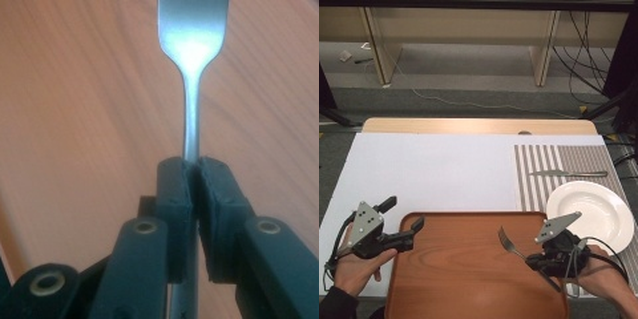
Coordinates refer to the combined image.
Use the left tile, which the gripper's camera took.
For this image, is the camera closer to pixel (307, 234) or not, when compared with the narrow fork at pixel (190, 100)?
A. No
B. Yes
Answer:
A.
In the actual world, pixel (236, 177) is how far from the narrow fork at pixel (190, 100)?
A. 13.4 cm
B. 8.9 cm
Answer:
B.
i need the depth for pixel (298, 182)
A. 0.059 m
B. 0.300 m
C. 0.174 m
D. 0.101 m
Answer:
C.
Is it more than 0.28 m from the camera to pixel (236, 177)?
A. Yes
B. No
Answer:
B.
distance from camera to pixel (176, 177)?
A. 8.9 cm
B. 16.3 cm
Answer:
A.
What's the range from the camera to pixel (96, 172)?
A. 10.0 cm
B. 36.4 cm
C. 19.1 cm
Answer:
C.
